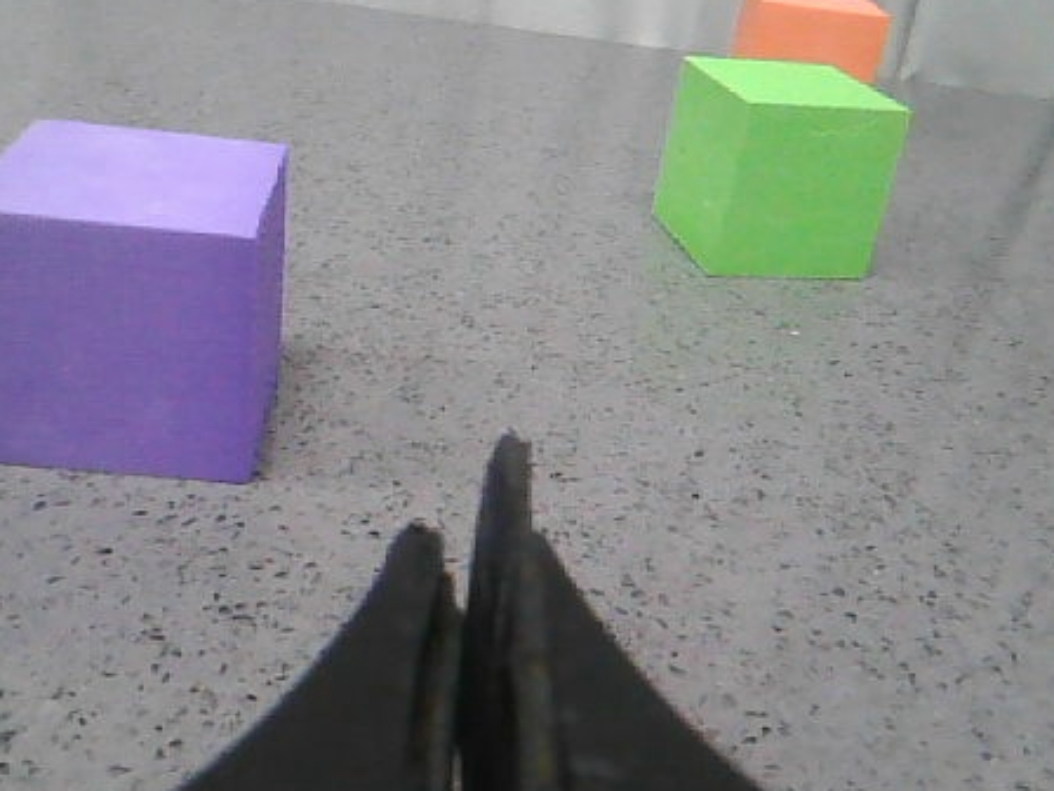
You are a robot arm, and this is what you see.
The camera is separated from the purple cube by 23.2 centimetres.
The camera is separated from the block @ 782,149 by 38.3 centimetres.
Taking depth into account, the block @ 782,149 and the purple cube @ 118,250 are 23.3 centimetres apart.
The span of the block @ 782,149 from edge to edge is 8.1 centimetres.
